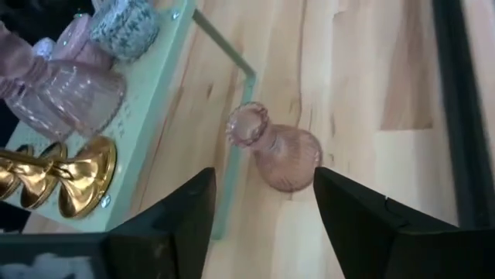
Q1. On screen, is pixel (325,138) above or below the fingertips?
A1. Above.

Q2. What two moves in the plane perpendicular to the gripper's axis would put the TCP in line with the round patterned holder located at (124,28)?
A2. Left: 11.3 cm; up: 6.8 cm.

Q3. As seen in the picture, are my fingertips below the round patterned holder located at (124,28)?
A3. Yes.

